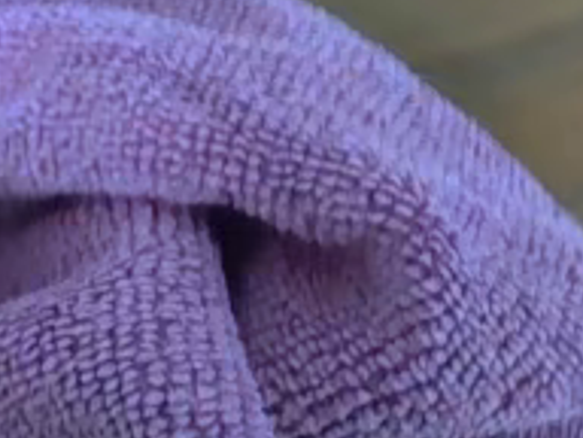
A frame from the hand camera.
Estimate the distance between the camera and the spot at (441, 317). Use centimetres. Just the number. 10.4
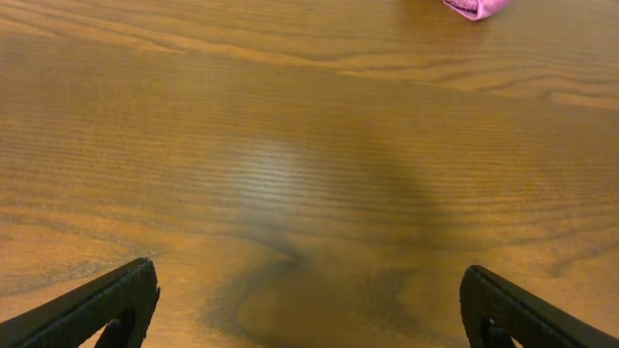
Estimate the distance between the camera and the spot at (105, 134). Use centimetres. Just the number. 22.5
